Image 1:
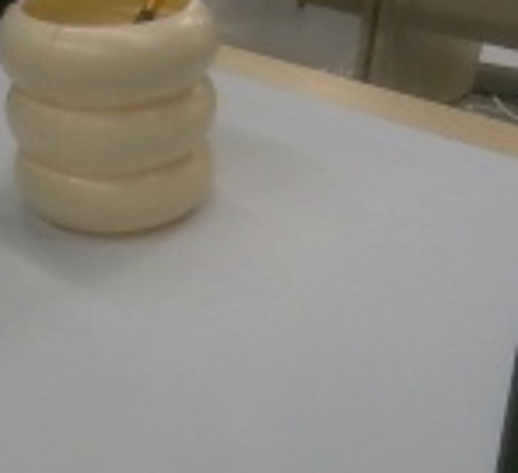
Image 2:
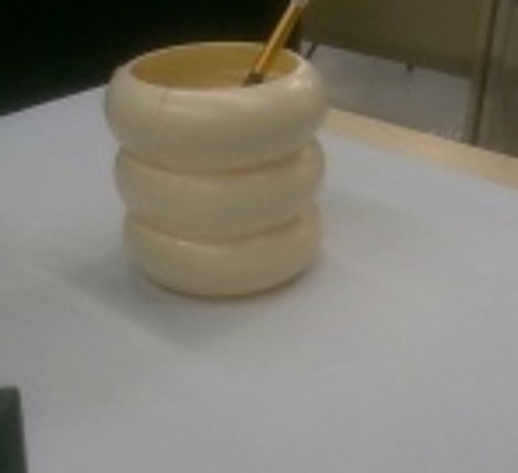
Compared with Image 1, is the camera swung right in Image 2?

No

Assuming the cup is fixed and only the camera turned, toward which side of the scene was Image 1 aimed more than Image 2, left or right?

Right

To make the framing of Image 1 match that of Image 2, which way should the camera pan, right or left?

Left

